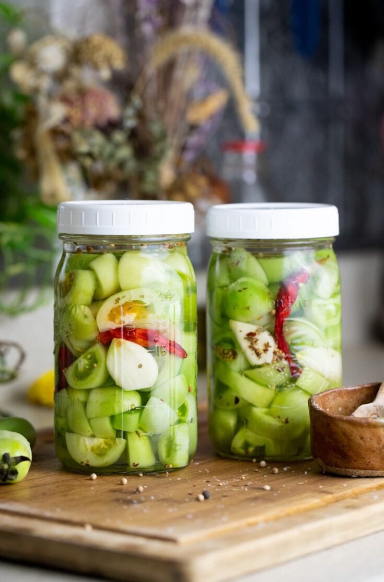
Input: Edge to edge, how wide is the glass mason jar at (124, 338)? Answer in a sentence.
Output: My estimate is 3.7 in.
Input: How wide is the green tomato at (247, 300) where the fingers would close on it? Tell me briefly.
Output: About 1.3 in.
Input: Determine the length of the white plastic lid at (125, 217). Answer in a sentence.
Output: It's about 3.5 in long.
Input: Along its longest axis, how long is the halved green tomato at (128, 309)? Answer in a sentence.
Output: It comes to about 1.7 in.
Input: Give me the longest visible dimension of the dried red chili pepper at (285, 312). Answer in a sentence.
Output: I make the dried red chili pepper at (285, 312) about 2.7 in.
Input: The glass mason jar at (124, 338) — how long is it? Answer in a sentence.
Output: It's 7.1 in long.
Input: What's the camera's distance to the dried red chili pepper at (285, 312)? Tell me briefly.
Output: Roughly 39.1 in.
